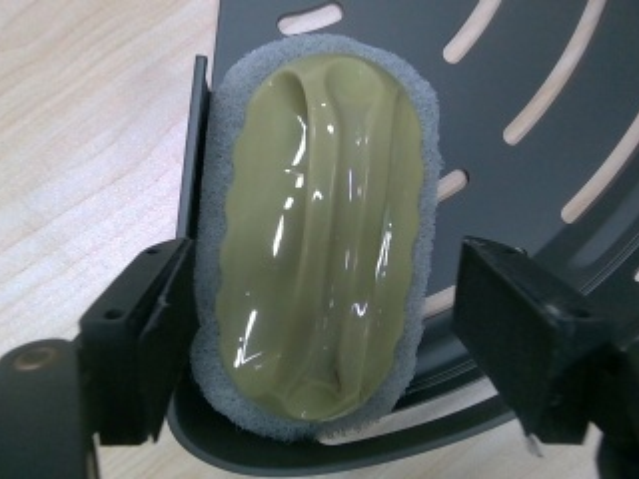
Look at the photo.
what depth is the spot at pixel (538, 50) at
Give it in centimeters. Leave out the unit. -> 18.0
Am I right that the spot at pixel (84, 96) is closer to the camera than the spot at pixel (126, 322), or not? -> no
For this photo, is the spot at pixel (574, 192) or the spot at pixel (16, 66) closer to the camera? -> spot at pixel (16, 66)
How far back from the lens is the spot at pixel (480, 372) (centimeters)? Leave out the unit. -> 17.7
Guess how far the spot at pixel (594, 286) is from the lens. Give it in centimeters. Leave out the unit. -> 18.4
